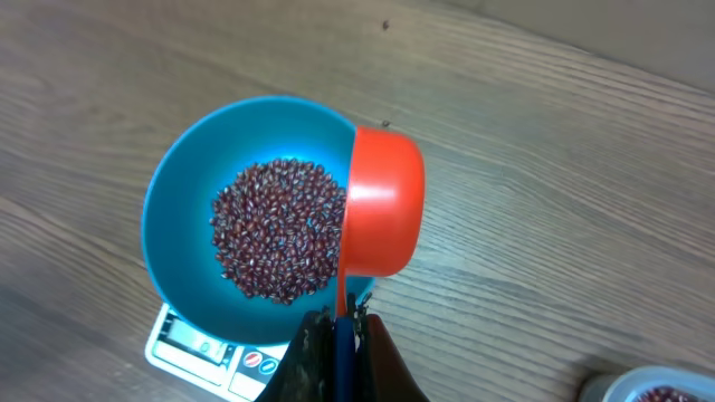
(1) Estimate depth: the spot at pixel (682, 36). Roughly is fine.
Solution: 14 inches
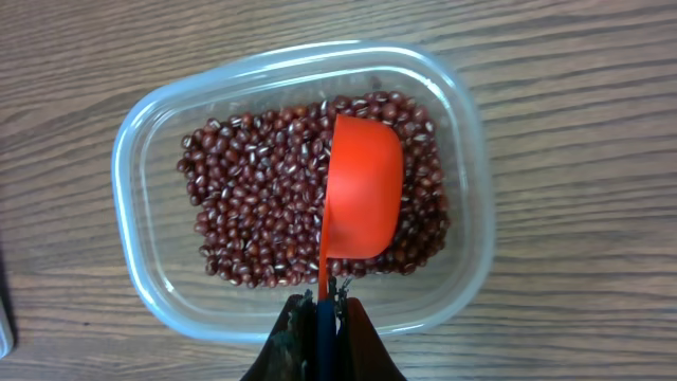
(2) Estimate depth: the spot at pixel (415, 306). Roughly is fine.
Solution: 8 inches
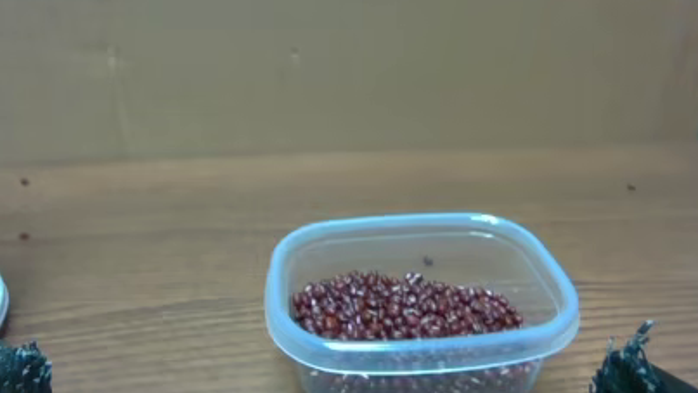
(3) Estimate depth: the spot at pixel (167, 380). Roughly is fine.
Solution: 13 inches
